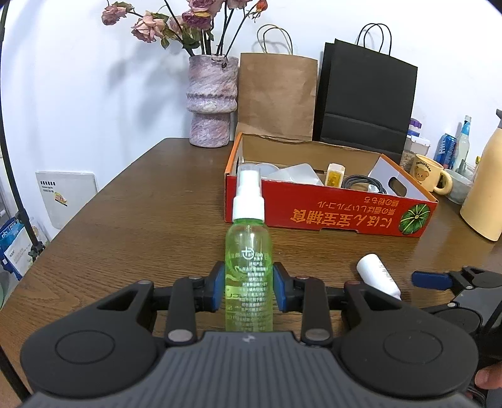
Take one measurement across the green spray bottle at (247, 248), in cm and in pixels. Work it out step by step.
Real span ≈ 2.9 cm
Endpoints: (225, 248), (272, 249)
Apparent span = √((272 − 225)² + (249 − 248)²) = 47 px
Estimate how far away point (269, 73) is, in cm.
52.9
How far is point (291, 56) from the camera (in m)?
0.500
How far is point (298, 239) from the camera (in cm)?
29.5
